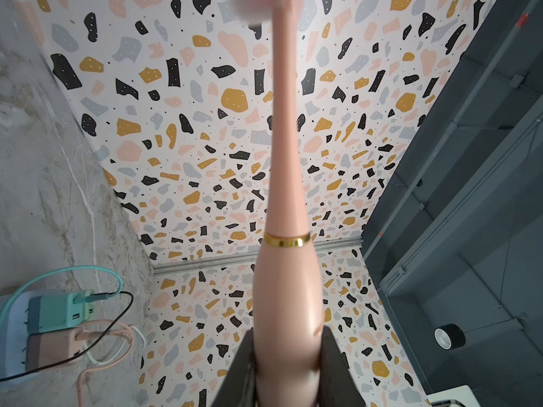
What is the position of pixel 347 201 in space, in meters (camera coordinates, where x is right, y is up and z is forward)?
(0.323, 0.004, 0.951)

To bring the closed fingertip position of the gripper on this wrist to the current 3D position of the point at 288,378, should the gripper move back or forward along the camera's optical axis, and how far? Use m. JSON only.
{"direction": "back", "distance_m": 0.028}

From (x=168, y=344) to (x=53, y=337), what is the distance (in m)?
0.575

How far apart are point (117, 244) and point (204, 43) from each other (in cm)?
49.7

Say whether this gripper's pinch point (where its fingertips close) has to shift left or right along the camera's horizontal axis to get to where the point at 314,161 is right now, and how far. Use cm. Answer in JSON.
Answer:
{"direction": "right", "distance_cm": 14.1}

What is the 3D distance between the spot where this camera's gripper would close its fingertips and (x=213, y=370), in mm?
825

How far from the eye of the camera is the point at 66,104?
46.0 centimetres

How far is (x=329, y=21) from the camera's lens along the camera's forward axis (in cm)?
49.6

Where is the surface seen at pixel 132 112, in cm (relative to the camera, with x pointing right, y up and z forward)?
(-31.1, 19.2, 53.8)

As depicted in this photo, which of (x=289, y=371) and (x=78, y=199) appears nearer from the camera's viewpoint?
(x=289, y=371)

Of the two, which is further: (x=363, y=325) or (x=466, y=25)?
(x=363, y=325)

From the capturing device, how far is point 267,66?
0.532m

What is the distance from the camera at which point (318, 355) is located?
2.90 inches

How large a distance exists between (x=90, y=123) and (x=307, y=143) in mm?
542

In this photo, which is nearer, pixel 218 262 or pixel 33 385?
pixel 33 385

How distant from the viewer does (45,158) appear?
1.281ft

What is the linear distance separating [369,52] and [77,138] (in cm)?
66.9

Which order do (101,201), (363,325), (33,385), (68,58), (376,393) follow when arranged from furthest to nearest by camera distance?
(363,325) → (376,393) → (101,201) → (68,58) → (33,385)

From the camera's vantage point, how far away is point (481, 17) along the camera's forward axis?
0.556 metres

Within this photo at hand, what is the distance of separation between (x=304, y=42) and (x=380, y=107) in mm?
308

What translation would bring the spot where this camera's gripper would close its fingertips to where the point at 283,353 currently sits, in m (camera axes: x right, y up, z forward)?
(-0.001, 0.013, -0.029)

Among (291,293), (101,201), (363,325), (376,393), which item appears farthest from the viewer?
(363,325)

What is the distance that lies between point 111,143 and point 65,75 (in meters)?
0.143

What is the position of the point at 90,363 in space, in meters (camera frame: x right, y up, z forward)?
(-0.348, -0.289, 0.447)

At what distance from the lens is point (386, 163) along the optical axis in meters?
0.854

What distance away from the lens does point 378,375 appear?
80.9cm

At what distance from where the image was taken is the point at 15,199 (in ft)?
1.075
